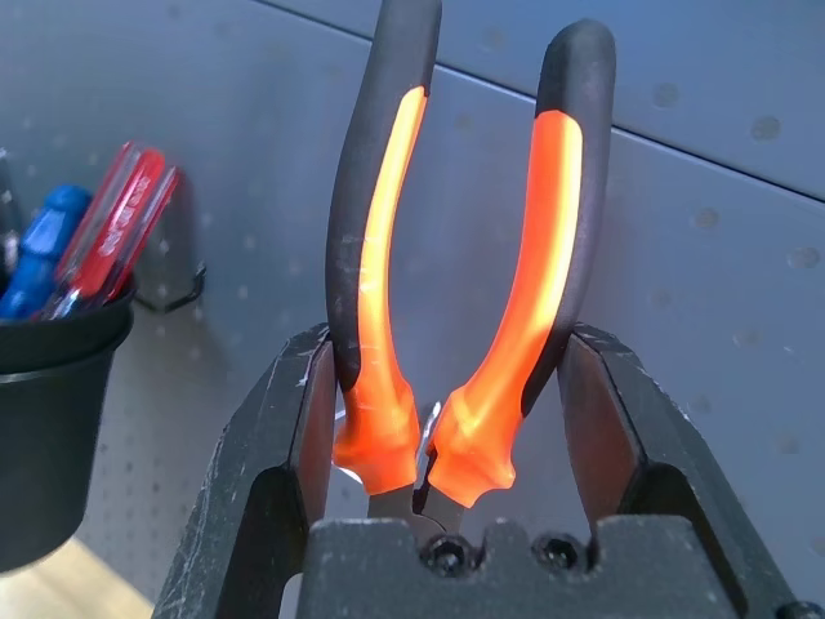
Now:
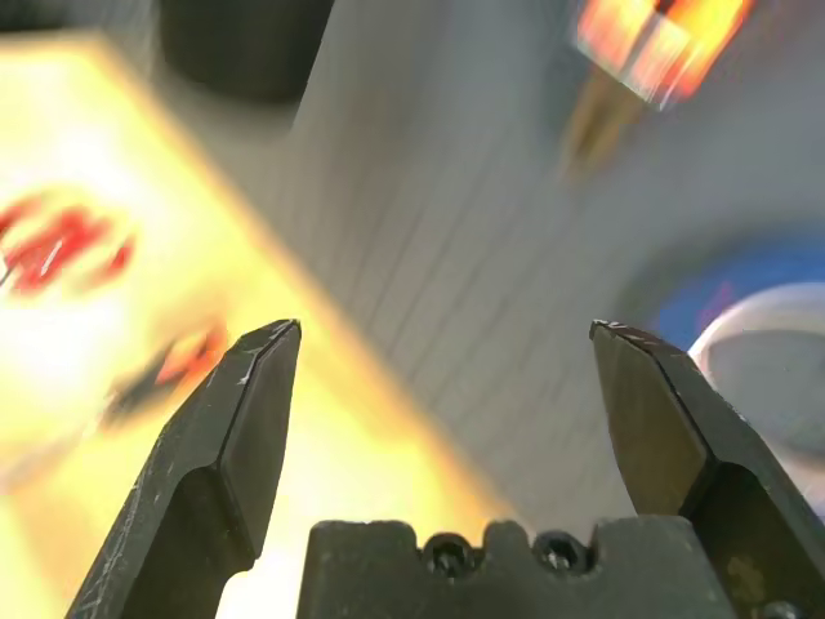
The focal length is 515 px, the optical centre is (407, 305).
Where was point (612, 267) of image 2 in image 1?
hidden
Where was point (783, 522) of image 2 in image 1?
on the gripper
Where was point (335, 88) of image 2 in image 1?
[147, 422]
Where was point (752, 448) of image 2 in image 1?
on the gripper
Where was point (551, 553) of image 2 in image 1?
on the gripper
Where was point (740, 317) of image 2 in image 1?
out of view
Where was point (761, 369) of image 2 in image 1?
out of view
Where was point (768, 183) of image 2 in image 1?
[520, 517]
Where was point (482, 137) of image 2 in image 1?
hidden
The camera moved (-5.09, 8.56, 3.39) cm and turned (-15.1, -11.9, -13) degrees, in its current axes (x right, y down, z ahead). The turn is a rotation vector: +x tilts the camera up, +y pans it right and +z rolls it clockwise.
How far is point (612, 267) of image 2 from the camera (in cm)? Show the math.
Same point in image 1: hidden, so can't triangulate
Estimated depth ≈ 22.9 cm
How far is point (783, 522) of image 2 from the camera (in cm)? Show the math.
Same point in image 1: it moves with the camera, so can't triangulate
Estimated depth ≈ 6.7 cm
